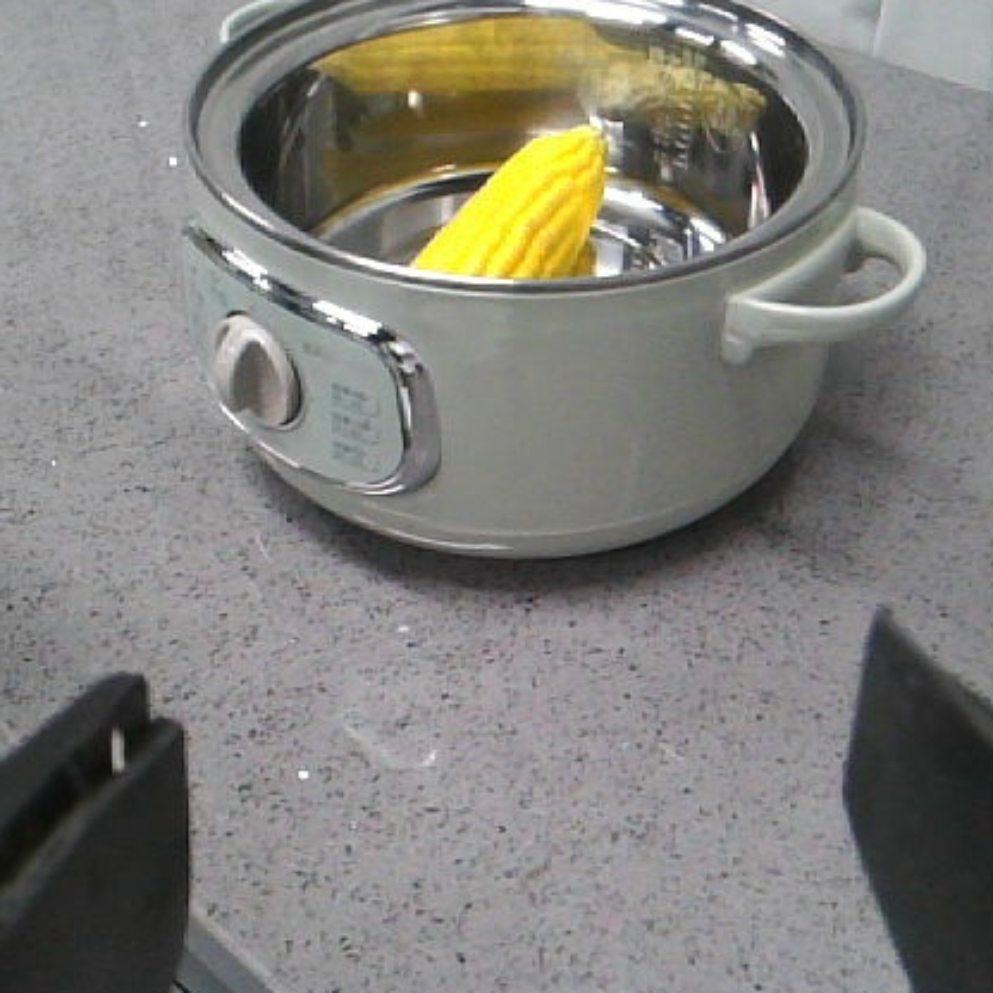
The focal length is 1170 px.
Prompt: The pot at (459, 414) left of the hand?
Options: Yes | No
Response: Yes

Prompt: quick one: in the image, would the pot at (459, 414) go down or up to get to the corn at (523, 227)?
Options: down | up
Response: up

